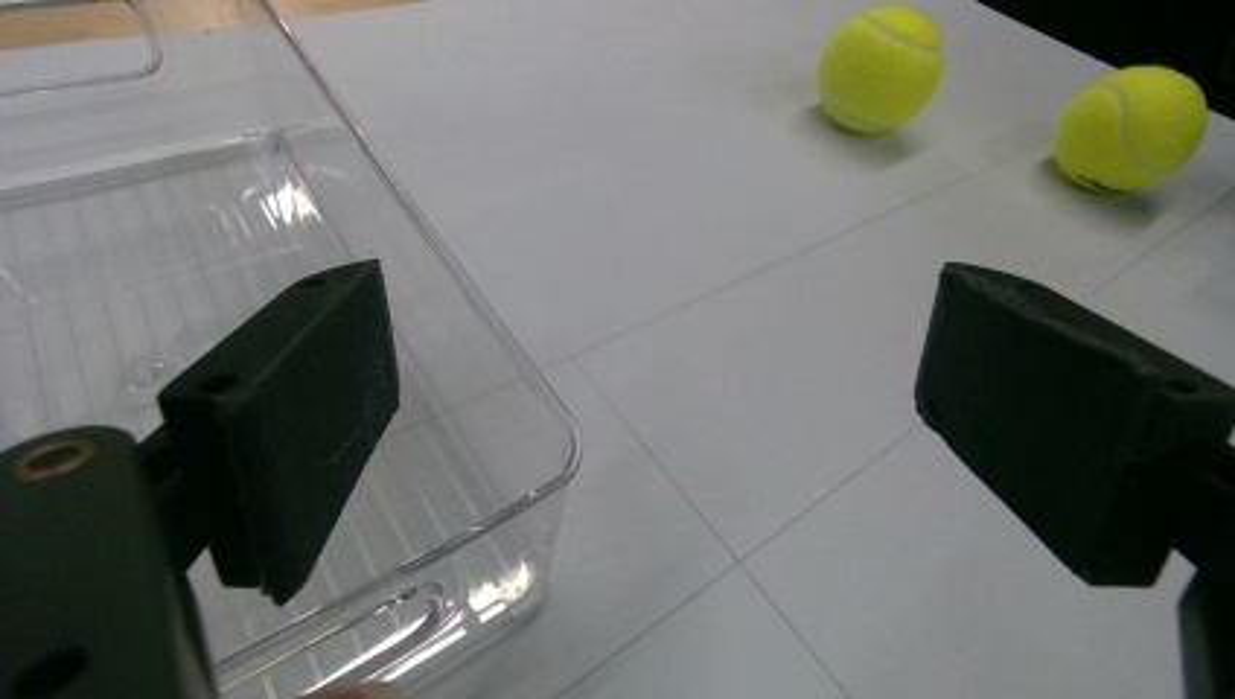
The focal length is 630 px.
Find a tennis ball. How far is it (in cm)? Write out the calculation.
Pixel: (1128, 129)
Opposite edges: (1131, 68), (1131, 187)
Size in pixels = 187 - 68 = 119 px
Actual size ≈ 6.3 cm
Depth = focal length * actual size / size in pixels = 630 * 6.3 / 119 = 33.4 cm
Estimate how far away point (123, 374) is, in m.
0.202
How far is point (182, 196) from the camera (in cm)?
26.0
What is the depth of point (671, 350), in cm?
24.2
